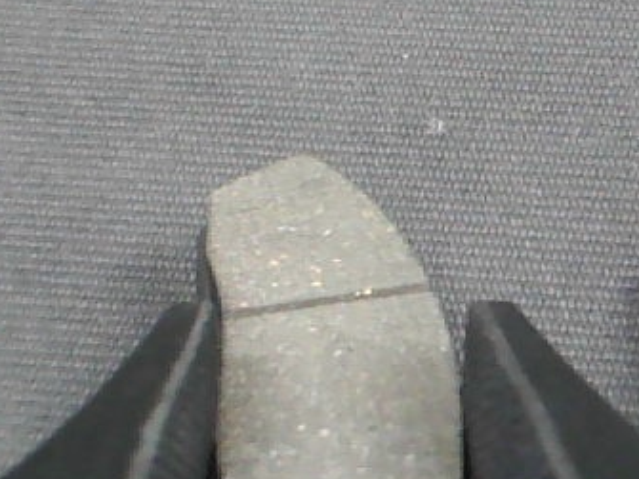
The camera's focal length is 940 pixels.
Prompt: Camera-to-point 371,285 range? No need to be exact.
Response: Depth: 153mm.

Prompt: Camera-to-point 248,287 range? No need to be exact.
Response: Depth: 151mm.

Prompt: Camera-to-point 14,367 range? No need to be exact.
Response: Depth: 208mm.

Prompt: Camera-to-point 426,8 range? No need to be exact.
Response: Depth: 225mm.

